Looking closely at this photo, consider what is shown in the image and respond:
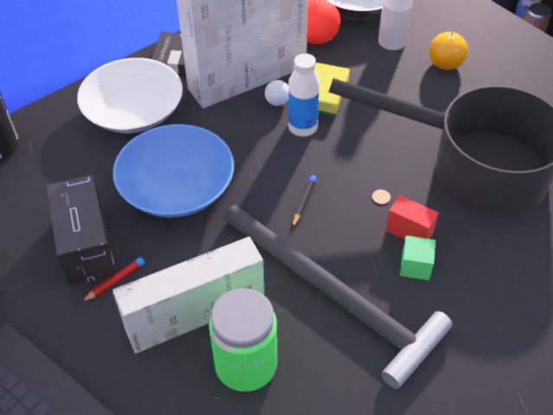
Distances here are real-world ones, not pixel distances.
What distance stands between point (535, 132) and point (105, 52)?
5.820 ft

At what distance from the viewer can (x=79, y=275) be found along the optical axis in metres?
0.977

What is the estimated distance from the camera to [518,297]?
974mm

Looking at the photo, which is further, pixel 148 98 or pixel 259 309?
pixel 148 98

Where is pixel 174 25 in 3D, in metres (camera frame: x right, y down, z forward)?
(-0.359, -0.638, 2.633)

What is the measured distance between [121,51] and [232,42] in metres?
1.511

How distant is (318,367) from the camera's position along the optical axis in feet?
2.997

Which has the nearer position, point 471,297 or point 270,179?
point 471,297

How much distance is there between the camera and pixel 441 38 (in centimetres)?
122.1

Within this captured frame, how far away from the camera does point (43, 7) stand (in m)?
2.702

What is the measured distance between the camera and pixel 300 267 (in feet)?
3.215

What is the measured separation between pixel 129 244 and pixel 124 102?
28.1 cm

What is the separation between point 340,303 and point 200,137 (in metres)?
0.334

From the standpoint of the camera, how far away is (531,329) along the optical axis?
0.945 metres

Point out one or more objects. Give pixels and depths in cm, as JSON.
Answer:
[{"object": "coin", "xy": [381, 197], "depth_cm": 107.9}, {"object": "bottle", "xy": [303, 97], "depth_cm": 109.6}]

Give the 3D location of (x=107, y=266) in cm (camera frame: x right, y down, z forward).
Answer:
(-22.1, 7.7, 98.1)

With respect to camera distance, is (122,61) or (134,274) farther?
(122,61)

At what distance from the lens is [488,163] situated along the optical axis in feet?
3.661
